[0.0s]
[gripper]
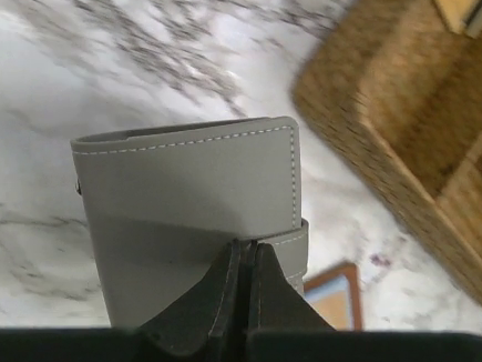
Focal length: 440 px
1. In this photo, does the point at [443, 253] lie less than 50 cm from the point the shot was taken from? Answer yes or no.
Yes.
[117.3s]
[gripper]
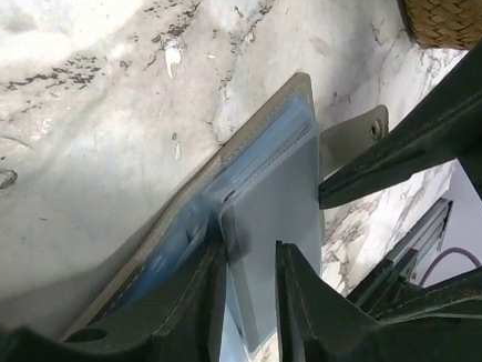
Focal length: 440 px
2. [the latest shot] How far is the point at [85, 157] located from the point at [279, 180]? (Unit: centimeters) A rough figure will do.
Around 8 cm.
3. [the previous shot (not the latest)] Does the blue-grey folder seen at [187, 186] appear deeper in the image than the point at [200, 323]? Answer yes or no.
Yes.
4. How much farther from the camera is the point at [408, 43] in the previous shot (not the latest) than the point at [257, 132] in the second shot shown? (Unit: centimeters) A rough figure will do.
14 cm.
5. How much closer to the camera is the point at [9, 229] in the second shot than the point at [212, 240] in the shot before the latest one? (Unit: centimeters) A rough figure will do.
6 cm.
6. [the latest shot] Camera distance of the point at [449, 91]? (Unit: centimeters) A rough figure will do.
Around 16 cm.
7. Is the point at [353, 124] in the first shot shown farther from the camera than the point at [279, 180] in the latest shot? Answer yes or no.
Yes.
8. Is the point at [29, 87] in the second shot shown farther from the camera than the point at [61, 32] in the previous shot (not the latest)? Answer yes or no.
No.
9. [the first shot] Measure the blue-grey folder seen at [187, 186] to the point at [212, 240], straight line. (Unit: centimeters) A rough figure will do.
Around 2 cm.
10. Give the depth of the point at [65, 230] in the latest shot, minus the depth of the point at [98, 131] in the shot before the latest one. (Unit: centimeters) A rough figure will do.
-11 cm.
